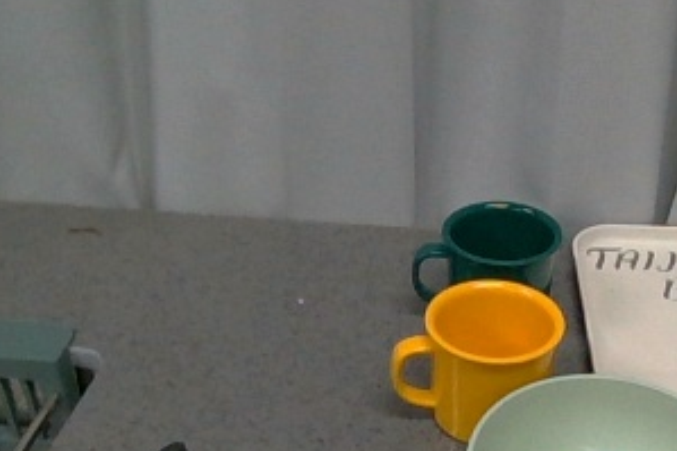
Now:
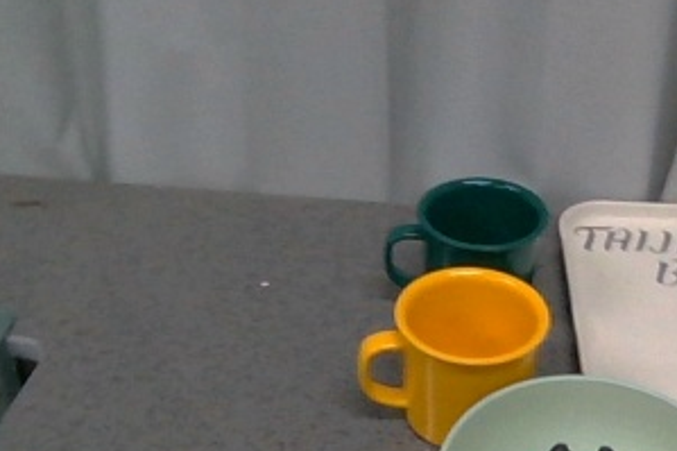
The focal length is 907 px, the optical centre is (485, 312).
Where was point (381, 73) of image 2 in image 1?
[407, 108]
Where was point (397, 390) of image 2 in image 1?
[426, 392]
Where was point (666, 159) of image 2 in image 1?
[671, 184]
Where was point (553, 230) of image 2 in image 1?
[567, 250]
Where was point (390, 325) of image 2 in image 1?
[420, 330]
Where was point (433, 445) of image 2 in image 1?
[459, 440]
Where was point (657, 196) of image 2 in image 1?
[663, 219]
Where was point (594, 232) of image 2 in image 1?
[605, 253]
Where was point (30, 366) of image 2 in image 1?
[89, 374]
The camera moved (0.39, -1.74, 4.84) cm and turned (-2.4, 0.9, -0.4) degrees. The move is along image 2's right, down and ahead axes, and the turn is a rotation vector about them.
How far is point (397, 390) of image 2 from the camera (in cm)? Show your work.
Match in image 1: (426, 392)
Lens distortion: small
Corrected for the turn = (426, 392) rotated by (2.4, -0.9, 0.4) degrees = (411, 353)
Shift in y = 353 − 390 = -37 px
Pixels from centre = 353 − 312 = 41 px
Depth = (focal length × move down − pixels from centre × move ahead) ÷ shift = (907 × (-1.74) − 41 × 4.84) ÷ (-37) = (-1578.18 − 198.44) ÷ (-37) = -1776.62 ÷ (-37) = 48.0 cm
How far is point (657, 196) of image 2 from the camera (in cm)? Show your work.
Match in image 1: (663, 219)
Lens distortion: small
Corrected for the turn = (663, 219) rotated by (2.4, -0.9, 0.4) degrees = (650, 182)
Shift in y = 182 − 196 = -14 px
Pixels from centre = 182 − 312 = -130 px
Depth = (focal length × move down − pixels from centre × move ahead) ÷ shift = (907 × (-1.74) − (-130) × 4.84) ÷ (-14) = (-1578.18 − (-629.2)) ÷ (-14) = -948.98 ÷ (-14) = 67.8 cm
